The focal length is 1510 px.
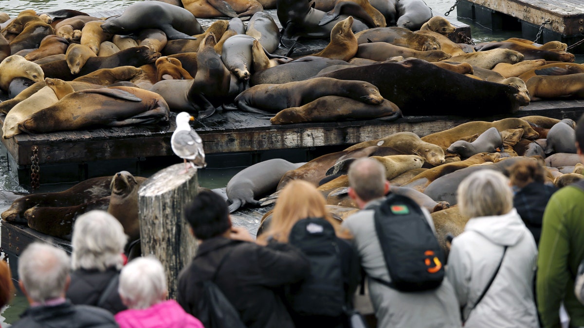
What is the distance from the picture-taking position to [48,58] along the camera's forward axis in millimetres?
22094

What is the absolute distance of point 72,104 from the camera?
17406mm

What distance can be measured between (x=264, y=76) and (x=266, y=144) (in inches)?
106

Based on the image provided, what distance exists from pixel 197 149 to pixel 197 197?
2522 millimetres

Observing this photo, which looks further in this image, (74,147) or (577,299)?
(74,147)

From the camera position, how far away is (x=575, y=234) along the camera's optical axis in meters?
5.83

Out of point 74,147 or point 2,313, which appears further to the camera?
point 74,147

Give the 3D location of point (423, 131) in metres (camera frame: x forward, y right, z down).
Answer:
(18.61, 1.62, -0.40)

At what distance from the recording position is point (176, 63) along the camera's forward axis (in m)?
20.9

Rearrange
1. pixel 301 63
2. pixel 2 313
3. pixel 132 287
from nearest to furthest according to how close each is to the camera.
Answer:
pixel 132 287, pixel 2 313, pixel 301 63

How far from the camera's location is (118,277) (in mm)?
5871

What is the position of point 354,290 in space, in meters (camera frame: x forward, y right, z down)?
(6.20, 0.26, 0.52)

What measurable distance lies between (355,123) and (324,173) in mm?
3179

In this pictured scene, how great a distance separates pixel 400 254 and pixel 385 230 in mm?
150

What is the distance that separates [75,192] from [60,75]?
7.67m

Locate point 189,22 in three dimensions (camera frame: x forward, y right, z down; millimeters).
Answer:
(24891, -1691, -2346)

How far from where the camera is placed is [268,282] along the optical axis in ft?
19.2

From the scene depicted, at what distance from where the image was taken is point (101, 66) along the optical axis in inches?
847

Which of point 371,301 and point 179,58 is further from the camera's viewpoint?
point 179,58

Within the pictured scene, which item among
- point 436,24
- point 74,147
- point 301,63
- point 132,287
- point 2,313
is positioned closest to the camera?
point 132,287

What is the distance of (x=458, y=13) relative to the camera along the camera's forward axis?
3772cm

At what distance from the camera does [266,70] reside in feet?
67.6

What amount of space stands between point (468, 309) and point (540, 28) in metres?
23.3
